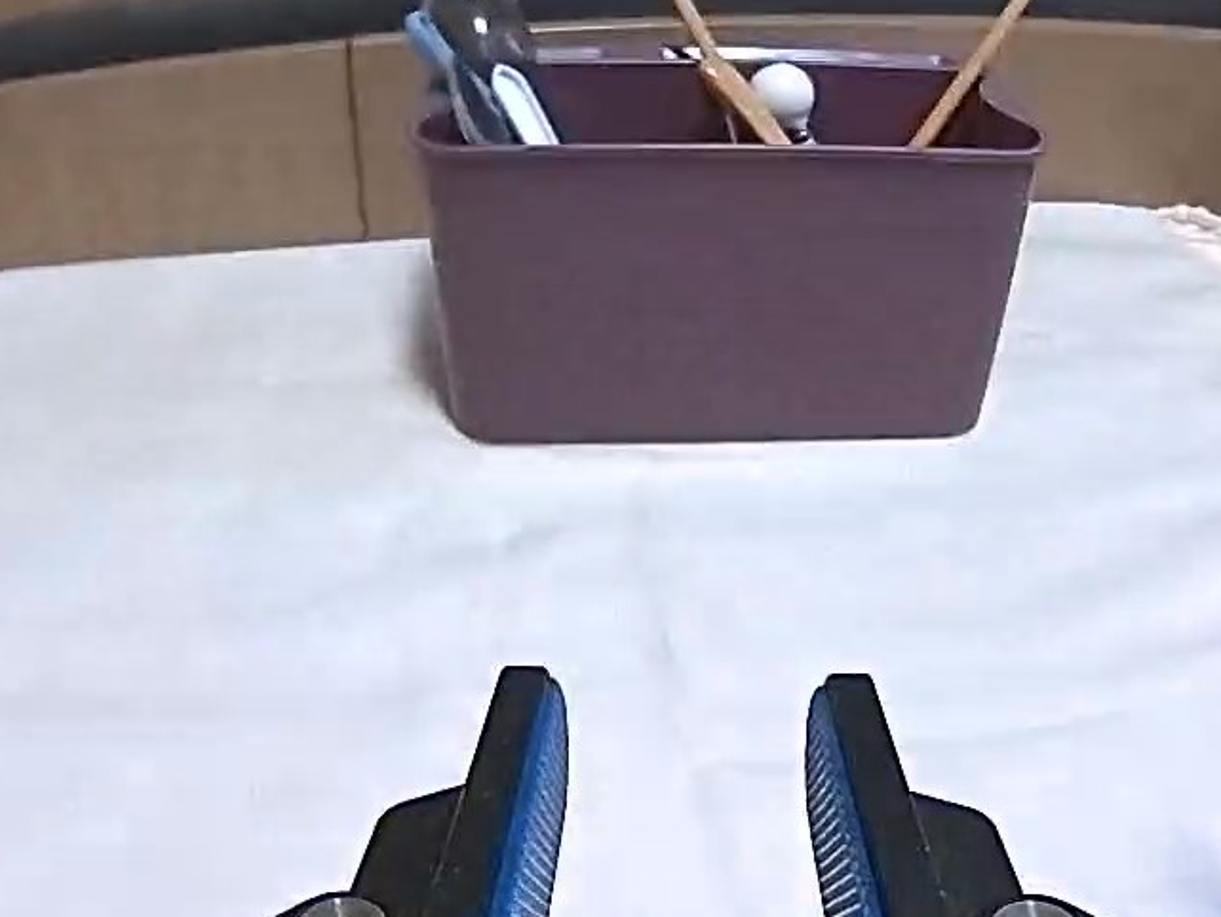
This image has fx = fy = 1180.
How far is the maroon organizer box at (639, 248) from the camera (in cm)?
35.7
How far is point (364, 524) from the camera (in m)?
0.341
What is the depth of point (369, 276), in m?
0.466
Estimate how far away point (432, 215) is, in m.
0.335
